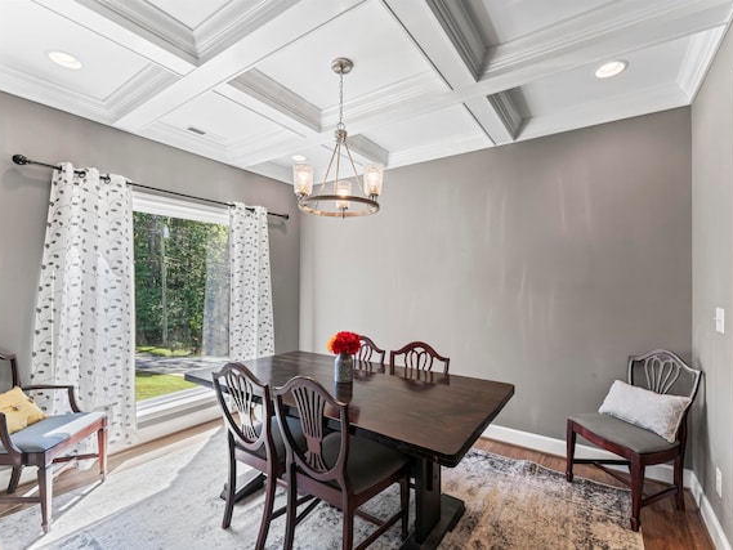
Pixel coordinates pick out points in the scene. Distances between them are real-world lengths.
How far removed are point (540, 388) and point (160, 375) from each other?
344 cm

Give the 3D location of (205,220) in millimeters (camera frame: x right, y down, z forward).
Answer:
(-1654, -558, 3745)

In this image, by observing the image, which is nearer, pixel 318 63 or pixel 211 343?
pixel 318 63

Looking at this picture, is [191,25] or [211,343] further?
[211,343]

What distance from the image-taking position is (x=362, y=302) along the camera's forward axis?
158 inches

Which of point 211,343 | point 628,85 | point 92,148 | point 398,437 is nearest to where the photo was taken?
point 398,437

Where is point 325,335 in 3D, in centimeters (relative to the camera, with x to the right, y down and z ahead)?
(-49, 73, 432)

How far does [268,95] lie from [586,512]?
3425mm

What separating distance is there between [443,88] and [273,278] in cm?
286

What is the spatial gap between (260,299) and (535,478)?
3.04 meters

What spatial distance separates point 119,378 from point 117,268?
87cm

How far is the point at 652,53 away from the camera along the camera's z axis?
82.2 inches

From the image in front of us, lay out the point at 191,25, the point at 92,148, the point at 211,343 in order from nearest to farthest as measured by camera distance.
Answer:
the point at 191,25 < the point at 92,148 < the point at 211,343

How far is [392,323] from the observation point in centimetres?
378

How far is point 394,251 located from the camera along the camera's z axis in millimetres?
3773

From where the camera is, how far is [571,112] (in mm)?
2732

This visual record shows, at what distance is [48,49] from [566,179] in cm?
360

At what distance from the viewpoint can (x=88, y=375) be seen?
2.75 m

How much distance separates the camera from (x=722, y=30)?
1.76 m

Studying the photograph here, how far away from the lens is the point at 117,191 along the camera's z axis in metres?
2.94

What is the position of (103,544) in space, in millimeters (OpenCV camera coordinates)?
(-1390, 1428, 1946)

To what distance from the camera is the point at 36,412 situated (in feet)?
7.79

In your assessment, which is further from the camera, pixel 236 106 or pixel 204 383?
pixel 236 106
